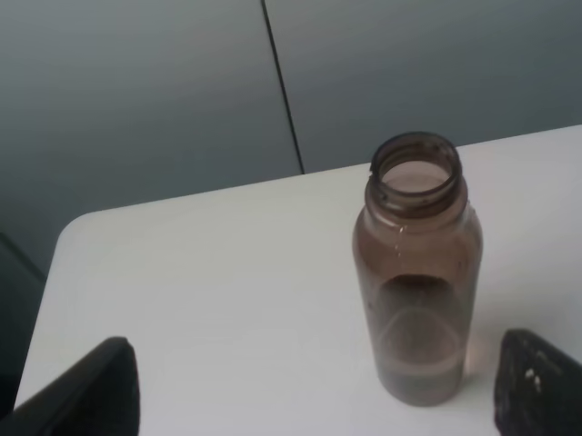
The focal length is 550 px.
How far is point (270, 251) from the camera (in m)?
0.49
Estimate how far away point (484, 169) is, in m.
0.51
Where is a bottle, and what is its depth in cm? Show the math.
Pixel: (418, 291)
Endpoints: (353, 258), (477, 277)
Apparent span = √((477 − 353)² + (277 − 258)²) = 125 px
Physical span ≈ 6.3 cm
Distance from the camera = focal length × physical span / apparent span = 550 × 6.3 / 125 = 27.7 cm
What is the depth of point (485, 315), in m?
0.41
